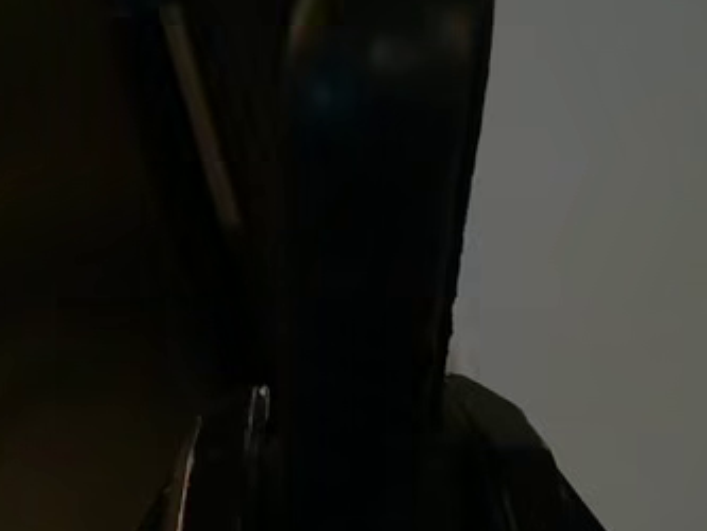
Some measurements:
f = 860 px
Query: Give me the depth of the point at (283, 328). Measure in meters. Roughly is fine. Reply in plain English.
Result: In camera coordinates, the point at (283, 328) has a depth of 0.07 meters.
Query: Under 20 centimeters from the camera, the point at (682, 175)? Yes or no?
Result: No
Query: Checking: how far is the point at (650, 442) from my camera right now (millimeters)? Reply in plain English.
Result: Along the camera's viewing axis, the point at (650, 442) is 368 millimeters out.
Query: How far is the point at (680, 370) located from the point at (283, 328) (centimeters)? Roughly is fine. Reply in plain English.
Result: The 3D distance between the point at (680, 370) and the point at (283, 328) comes to 32 centimeters.
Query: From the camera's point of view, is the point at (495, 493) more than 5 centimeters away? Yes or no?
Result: Yes
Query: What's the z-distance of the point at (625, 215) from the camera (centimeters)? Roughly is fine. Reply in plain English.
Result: The z-distance from the camera to the point at (625, 215) is 31 centimeters.
